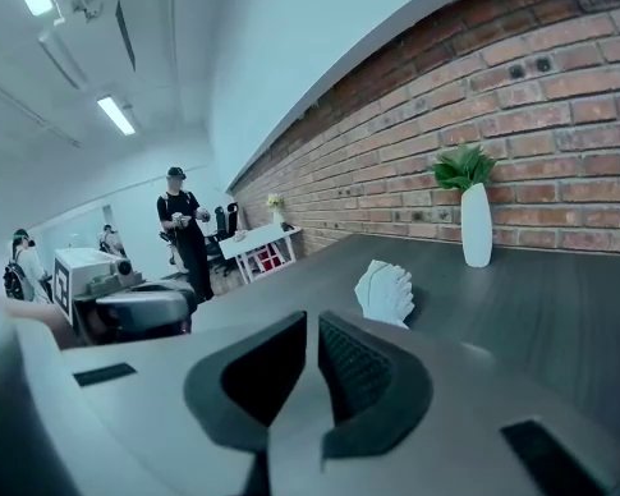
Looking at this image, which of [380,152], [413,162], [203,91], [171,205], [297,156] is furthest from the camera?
[203,91]

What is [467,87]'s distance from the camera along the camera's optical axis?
0.31 meters

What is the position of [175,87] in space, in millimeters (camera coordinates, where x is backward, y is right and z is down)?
(-2001, -2148, -2433)

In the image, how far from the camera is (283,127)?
100.6cm

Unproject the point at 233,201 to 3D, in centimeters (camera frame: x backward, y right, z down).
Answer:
(-382.1, -163.3, -96.0)

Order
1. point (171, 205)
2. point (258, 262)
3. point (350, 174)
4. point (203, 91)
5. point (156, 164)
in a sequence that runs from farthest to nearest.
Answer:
point (156, 164) → point (203, 91) → point (171, 205) → point (258, 262) → point (350, 174)

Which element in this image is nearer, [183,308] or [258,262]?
[183,308]

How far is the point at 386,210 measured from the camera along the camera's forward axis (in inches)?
29.37

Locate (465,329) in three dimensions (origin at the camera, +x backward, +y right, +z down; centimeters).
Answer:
(-28.5, 27.5, 15.4)

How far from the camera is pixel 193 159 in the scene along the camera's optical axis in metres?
3.36

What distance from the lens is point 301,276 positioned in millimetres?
696

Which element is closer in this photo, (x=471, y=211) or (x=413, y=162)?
(x=471, y=211)

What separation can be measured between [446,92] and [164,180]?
14.658ft

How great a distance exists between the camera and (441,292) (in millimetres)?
394

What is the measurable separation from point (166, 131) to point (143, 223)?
6.503ft

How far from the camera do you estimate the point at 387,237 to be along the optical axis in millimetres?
796

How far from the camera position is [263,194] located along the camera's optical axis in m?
2.03

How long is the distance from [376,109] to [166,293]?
2.572 feet

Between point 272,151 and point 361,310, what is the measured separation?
1433 millimetres

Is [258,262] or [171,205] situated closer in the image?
[258,262]

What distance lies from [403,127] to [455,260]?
453mm

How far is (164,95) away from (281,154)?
2870mm

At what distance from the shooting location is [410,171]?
58.4cm
